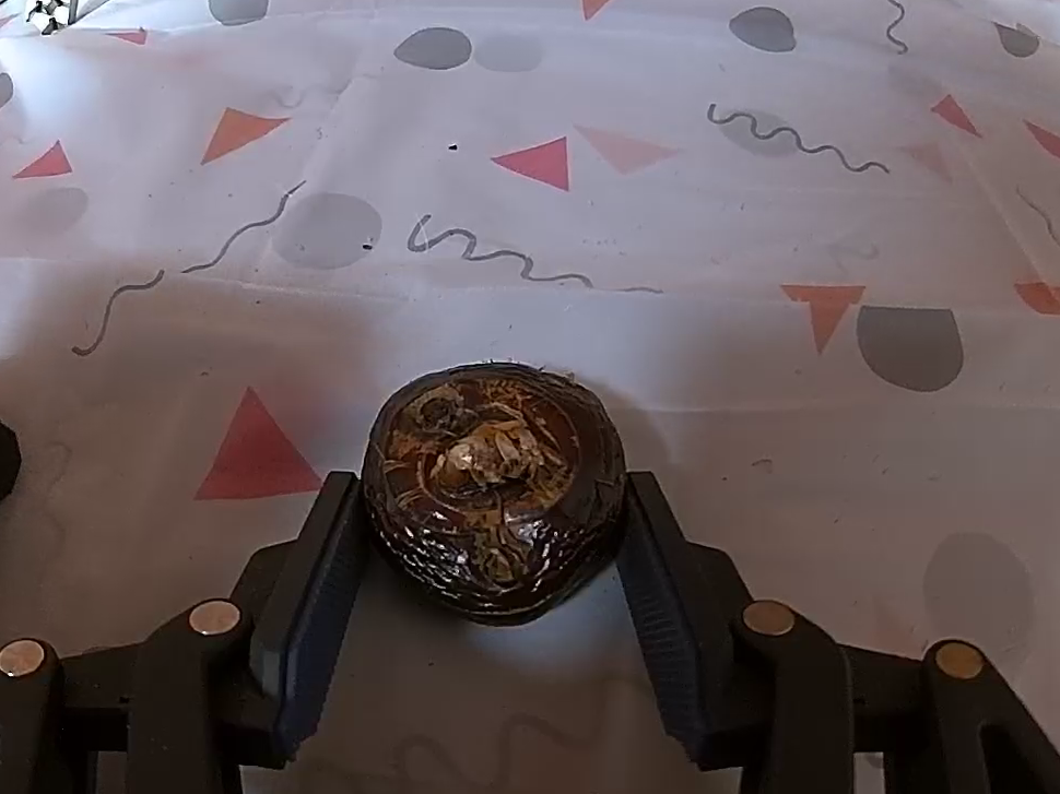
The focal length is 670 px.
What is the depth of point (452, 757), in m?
0.089
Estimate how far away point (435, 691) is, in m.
0.097
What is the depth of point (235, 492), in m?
0.123
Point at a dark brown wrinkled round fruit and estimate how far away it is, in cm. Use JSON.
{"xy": [493, 472], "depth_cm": 10.3}
